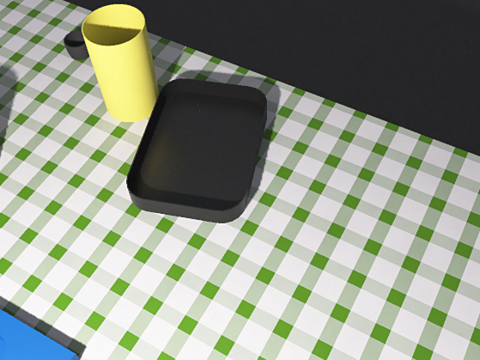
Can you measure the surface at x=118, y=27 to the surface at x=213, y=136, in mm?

200 mm

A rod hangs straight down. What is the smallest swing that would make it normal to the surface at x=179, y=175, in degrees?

0 deg

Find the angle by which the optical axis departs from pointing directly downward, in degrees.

35 deg

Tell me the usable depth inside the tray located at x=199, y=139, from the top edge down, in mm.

27 mm

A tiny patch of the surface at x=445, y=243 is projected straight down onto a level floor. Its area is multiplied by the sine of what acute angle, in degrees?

90 deg

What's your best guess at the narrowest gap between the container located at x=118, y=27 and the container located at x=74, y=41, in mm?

85 mm

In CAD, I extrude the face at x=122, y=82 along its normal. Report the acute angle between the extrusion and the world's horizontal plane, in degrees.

0 deg

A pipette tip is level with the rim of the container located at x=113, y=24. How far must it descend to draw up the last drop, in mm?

143 mm

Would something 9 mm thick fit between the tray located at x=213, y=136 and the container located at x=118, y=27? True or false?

false

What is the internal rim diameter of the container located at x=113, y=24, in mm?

80 mm

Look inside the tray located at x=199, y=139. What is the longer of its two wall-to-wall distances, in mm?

211 mm

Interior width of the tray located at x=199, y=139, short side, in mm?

154 mm

